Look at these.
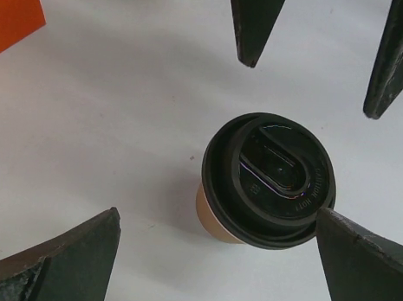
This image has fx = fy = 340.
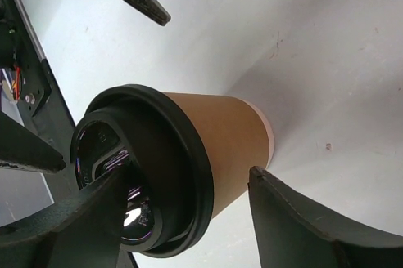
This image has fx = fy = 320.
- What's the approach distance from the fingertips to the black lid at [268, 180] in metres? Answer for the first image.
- approximately 0.044 m
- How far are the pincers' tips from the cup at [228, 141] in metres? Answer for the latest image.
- approximately 0.023 m
